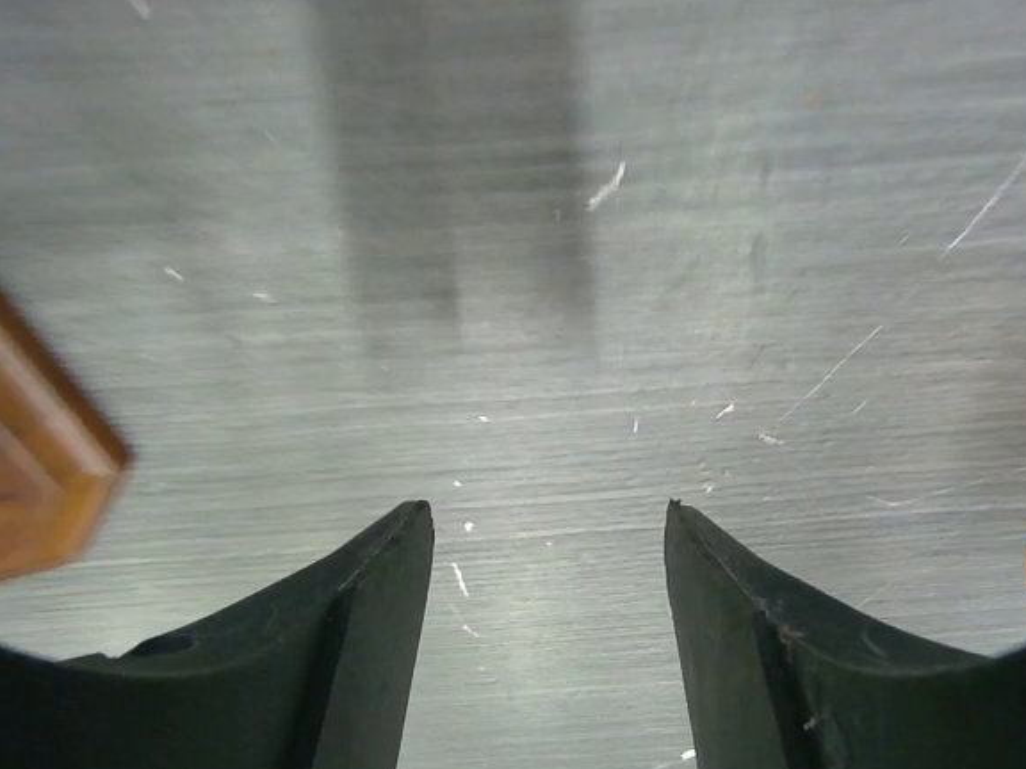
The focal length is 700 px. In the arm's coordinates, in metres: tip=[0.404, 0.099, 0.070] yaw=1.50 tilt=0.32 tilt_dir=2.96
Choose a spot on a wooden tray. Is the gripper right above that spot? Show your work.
Wooden tray: pixel (61, 460)
Going straight down, the gripper lands at: (542, 396)
Offset right in the image ≈ -0.129 m
Offset up in the image ≈ -0.009 m
Image right, in the arm's axes = (cos(yaw), sin(yaw)) = (cos(1.50), sin(1.50)) = (0.071, 0.997)
Image up, in the arm's axes = (-sin(yaw), cos(yaw)) = (-0.997, 0.071)
Move = offset right · image right + offset up · image up = -0.129 · (0.071, 0.997) + (-0.009) · (-0.997, 0.071) = (0.000, -0.129) m
Target = tip + move = (0.404, 0.099) + (0.000, -0.129) = (0.404, -0.030) m
Length of the move = √(0.000² + (-0.129)²) = 0.129 m
Lined up (within 0.02 m)? 0.129 ≥ 0.02, so no
